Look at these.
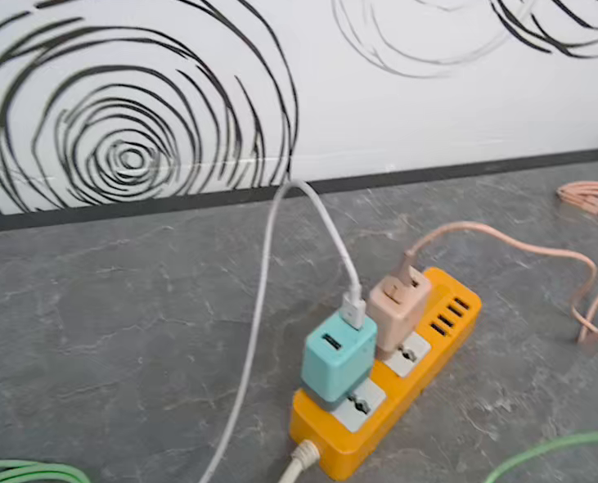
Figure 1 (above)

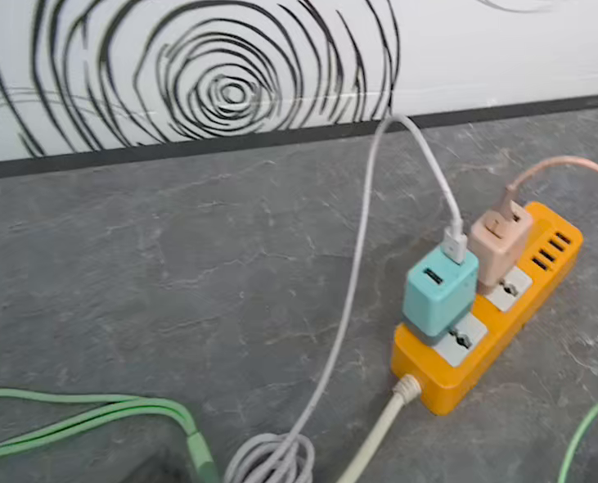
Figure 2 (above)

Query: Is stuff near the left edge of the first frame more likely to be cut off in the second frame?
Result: no
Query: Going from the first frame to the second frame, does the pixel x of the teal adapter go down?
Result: no
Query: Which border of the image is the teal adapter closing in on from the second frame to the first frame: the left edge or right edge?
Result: left edge
